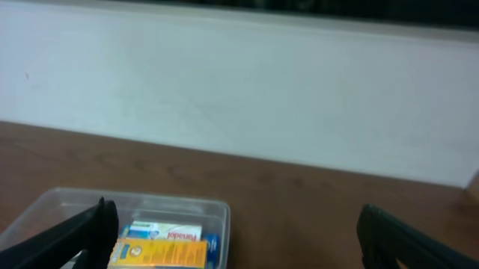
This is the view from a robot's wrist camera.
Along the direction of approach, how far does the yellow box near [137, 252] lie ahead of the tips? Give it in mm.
167

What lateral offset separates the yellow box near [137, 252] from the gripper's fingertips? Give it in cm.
14.2 to the left

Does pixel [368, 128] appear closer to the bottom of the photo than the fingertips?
no

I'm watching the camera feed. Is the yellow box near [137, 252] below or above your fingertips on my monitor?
below

